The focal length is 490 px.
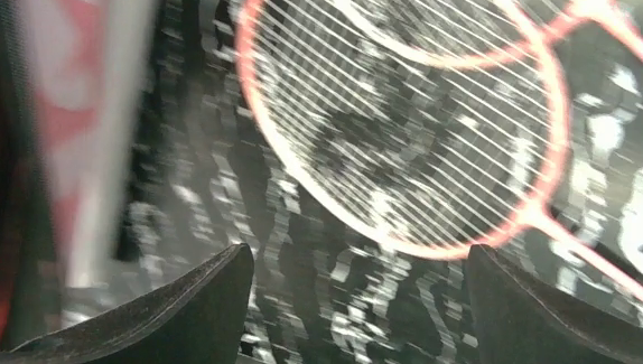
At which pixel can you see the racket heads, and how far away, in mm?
(404, 99), 326 mm

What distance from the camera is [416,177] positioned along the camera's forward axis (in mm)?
340

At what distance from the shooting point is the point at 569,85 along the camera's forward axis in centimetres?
26.6

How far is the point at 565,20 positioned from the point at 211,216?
0.348m

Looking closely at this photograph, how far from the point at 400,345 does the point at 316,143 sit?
0.588 feet

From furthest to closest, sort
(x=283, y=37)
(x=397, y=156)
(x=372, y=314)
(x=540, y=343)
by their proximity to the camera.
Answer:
1. (x=372, y=314)
2. (x=283, y=37)
3. (x=397, y=156)
4. (x=540, y=343)

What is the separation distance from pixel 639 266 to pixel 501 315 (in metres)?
0.223

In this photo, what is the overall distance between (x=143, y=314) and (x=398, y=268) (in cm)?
29.7

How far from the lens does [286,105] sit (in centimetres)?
38.6

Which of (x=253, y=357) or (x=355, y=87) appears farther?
(x=253, y=357)

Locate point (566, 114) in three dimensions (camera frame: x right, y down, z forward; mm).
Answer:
(143, -39, 271)

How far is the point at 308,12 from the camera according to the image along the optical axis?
35.0 centimetres

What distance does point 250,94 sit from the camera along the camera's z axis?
1.321 feet

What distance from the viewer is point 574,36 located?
10.13 inches

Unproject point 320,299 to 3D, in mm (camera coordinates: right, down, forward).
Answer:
(0, 104, 429)

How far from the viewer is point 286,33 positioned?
366 millimetres

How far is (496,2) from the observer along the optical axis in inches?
10.86

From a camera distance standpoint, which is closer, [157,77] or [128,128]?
[157,77]
